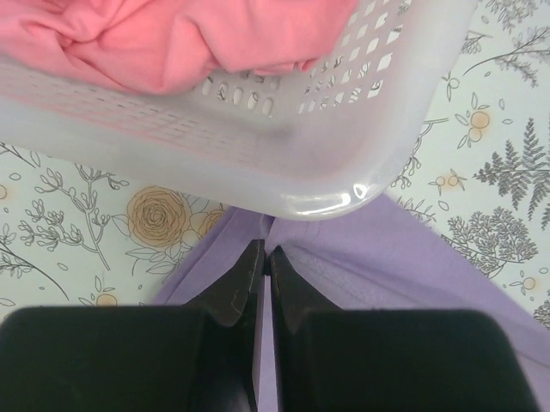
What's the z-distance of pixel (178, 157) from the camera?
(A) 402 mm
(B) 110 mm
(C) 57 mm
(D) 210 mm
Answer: B
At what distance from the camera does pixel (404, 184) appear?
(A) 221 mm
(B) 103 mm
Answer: A
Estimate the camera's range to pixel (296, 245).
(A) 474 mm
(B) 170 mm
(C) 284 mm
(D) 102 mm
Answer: B
